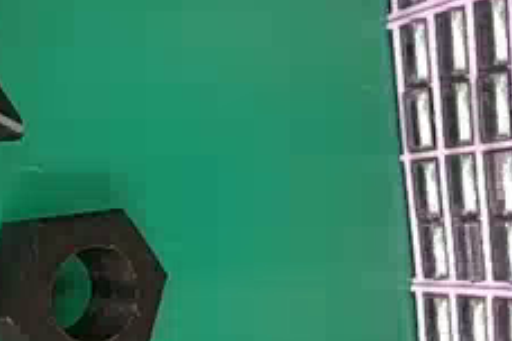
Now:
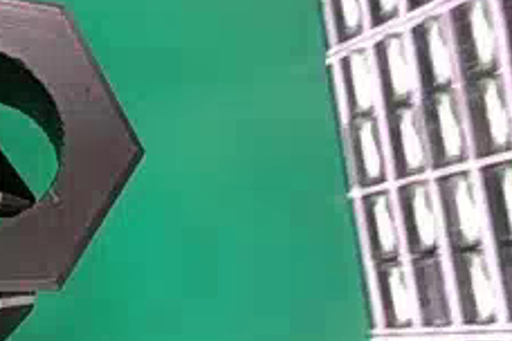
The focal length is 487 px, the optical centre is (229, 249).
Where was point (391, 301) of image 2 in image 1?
[432, 255]
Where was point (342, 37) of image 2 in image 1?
[405, 3]
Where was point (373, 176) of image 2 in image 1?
[424, 143]
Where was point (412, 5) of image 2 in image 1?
out of view
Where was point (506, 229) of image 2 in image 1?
out of view
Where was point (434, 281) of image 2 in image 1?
[473, 242]
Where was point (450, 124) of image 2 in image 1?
[502, 103]
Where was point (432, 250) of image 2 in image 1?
[473, 215]
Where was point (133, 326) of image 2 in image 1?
[239, 307]
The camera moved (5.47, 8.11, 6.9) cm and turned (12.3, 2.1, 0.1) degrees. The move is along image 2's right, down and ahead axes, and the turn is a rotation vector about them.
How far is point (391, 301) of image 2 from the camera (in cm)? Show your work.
Same point in image 1: (432, 255)
Lens distortion: small
Without the rotation = (432, 255) rotated by (-12.3, -2.1, -0.1) degrees = (416, 360)
Parallax in y = 360 − 301 = 59 px
Pixels from centre = 360 − 249 = 111 px
Depth = (focal length × move down − pixels from centre × move ahead) / parallax = (487 × 8.11 − 111 × 6.9) / 59 = (3949.57 − 765.9) / 59 = 3183.67 / 59 = 54.0 cm
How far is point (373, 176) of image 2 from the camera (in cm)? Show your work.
Same point in image 1: (424, 143)
Lens distortion: small
Without the rotation = (424, 143) rotated by (-12.3, -2.1, -0.1) degrees = (399, 250)
Parallax in y = 250 − 176 = 74 px
Pixels from centre = 250 − 249 = 1 px
Depth = (focal length × move down − pixels from centre × move ahead) / parallax = (487 × 8.11 − 1 × 6.9) / 74 = (3949.57 − 6.9) / 74 = 3942.67 / 74 = 53.3 cm
